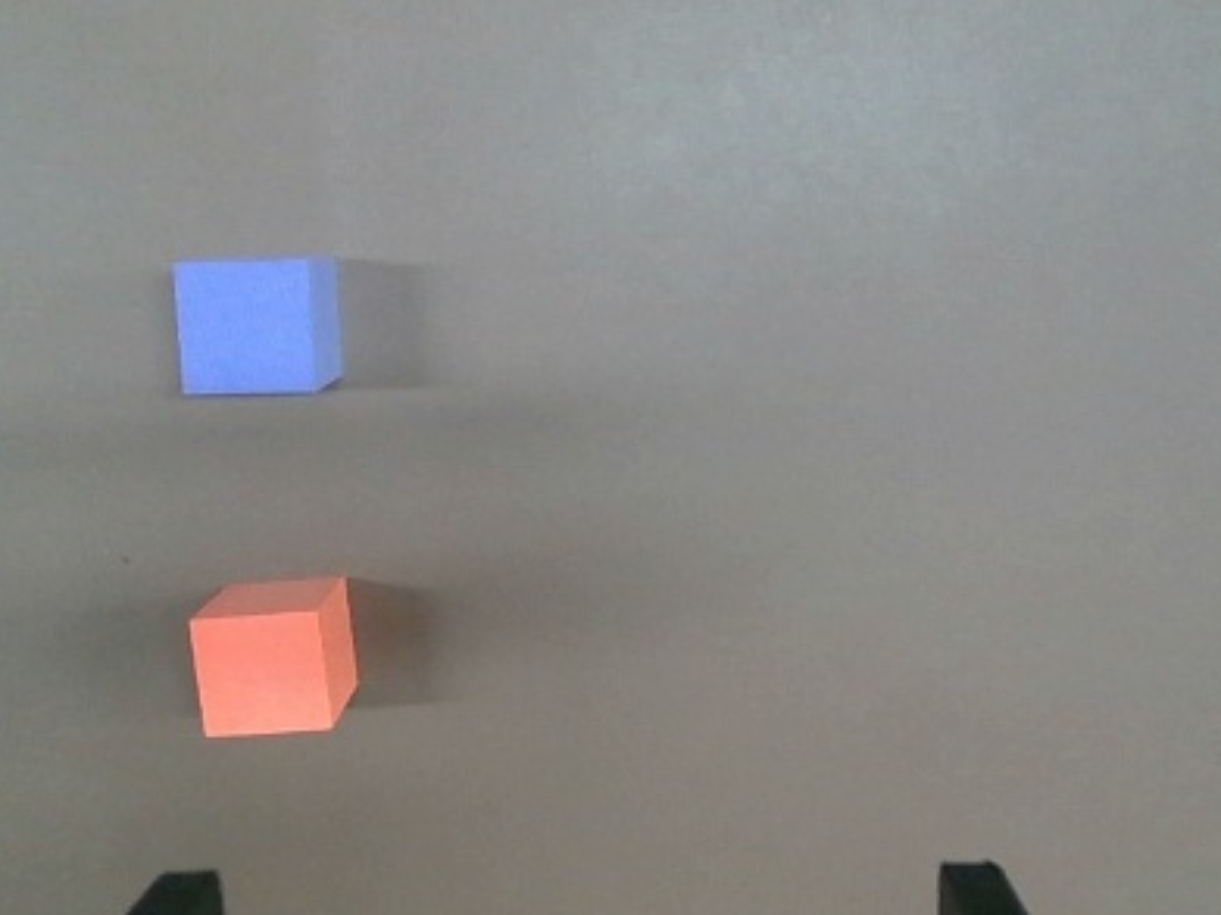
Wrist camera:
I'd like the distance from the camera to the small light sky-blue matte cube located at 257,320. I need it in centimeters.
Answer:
54.4 centimeters
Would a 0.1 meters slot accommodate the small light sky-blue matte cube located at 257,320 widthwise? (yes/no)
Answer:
Yes
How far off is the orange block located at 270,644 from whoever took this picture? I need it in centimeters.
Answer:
57.3 centimeters
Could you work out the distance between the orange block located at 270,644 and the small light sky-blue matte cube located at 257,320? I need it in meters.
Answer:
0.154 meters
